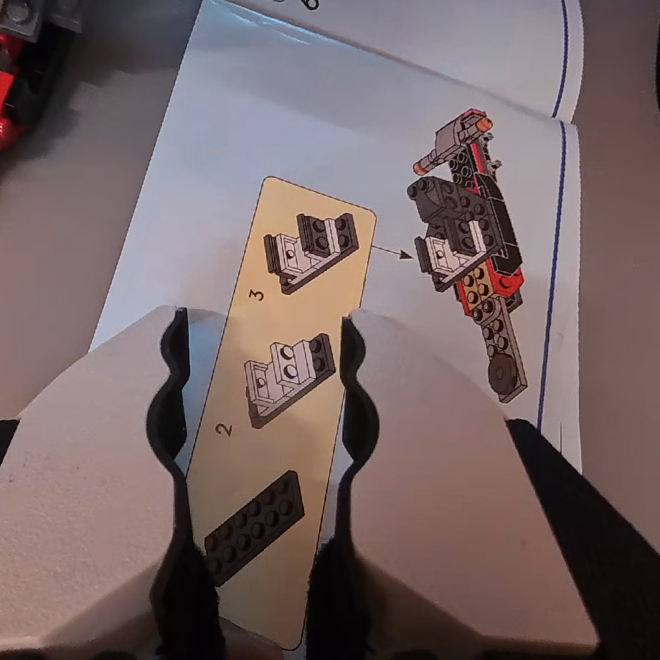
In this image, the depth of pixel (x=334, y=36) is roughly 7.4 in.
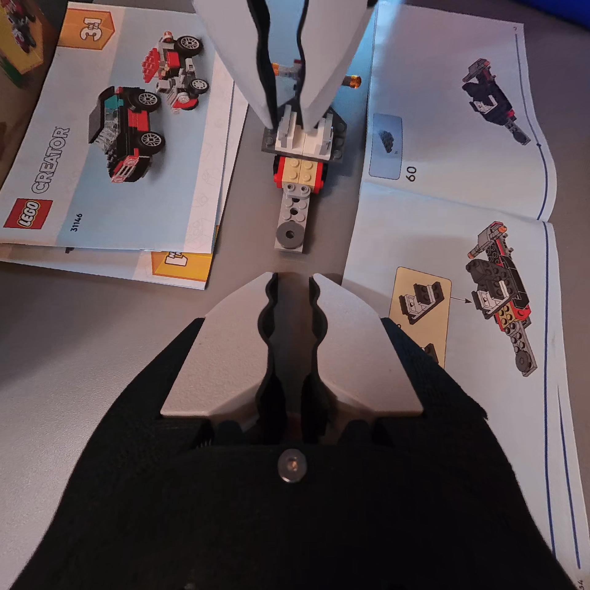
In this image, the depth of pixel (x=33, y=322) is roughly 5.2 in.
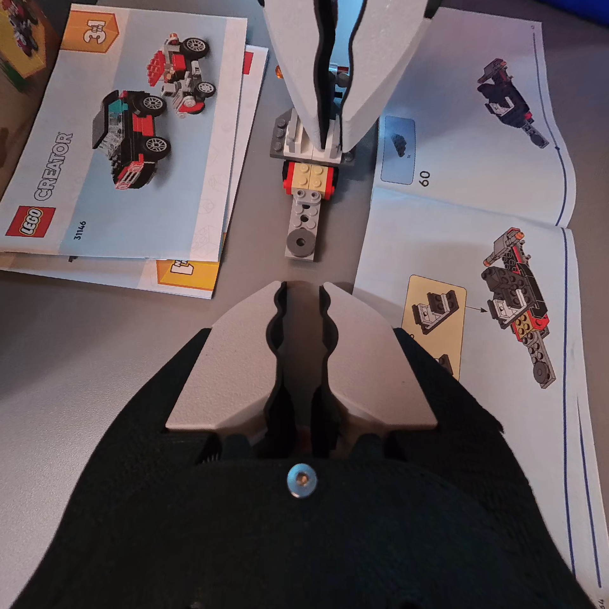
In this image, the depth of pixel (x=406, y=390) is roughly 2.8 in.
